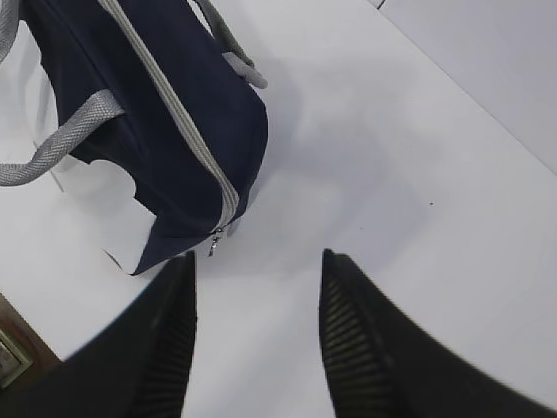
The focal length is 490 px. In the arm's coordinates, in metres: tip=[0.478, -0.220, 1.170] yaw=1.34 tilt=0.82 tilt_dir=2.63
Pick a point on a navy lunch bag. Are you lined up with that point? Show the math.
Navy lunch bag: at (155, 100)
Going straight down, the gripper lands at: (135, 342)
Error right in the image ~ -0.013 m (measured in the arm's xy plane; from this camera angle, the point appears right of the landing spot)
Error up in the image ~ 0.150 m
Image right, in the arm's axes = (cos(yaw), sin(yaw)) = (cos(1.34), sin(1.34)) = (0.229, 0.973)
Image up, in the arm's axes = (-sin(yaw), cos(yaw)) = (-0.973, 0.229)
Move = error right * image right + error up * image up = -0.013 * (0.229, 0.973) + 0.150 * (-0.973, 0.229) = (-0.149, 0.022) m
New position = tip + move = (0.478, -0.220) + (-0.149, 0.022) = (0.329, -0.198) m
Distance to move = sqrt((-0.149)**2 + 0.022**2) = 0.151 m
Lined up (within 0.02 m)? 0.151 >= 0.02, so no
